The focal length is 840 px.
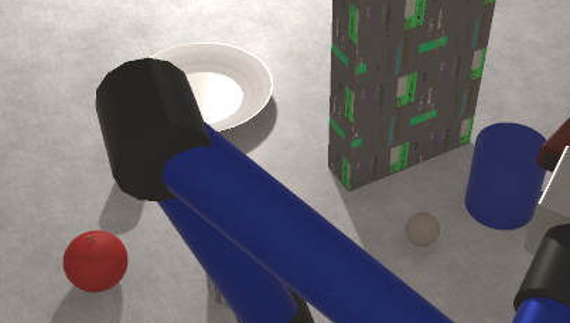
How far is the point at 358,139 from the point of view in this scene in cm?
96.7

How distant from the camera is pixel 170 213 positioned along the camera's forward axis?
0.51 meters

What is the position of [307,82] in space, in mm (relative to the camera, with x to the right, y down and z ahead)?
(32, -110, 1177)

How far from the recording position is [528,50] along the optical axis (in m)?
1.23

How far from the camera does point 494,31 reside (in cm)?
126.3

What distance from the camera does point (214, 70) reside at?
119.0 centimetres

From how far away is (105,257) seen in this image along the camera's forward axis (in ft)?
2.91

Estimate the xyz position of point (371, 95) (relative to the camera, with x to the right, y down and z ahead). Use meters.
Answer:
(0.096, -0.073, 0.930)

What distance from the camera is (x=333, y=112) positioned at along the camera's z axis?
983mm

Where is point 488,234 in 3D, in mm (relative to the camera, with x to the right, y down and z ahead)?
(239, 86, 969)

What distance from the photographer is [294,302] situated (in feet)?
2.06

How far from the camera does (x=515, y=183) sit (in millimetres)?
918

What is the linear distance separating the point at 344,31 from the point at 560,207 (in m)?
0.41
